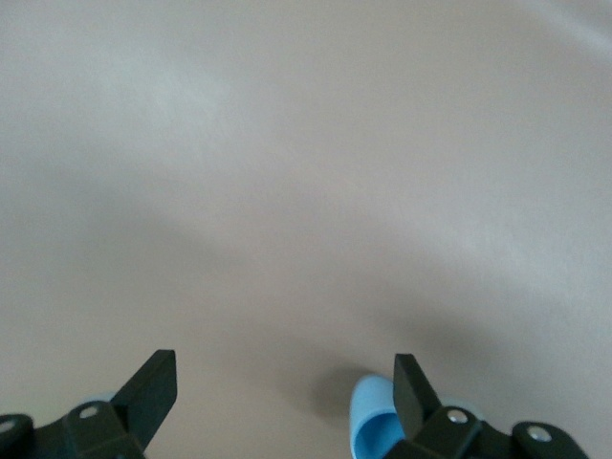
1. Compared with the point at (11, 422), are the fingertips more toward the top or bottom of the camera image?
The fingertips are closer to the top edge than the point at (11, 422).
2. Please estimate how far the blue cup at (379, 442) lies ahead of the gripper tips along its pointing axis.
21.8cm from the fingertips.
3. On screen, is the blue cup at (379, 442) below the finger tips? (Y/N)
Y.
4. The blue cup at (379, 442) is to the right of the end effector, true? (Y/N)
Y.
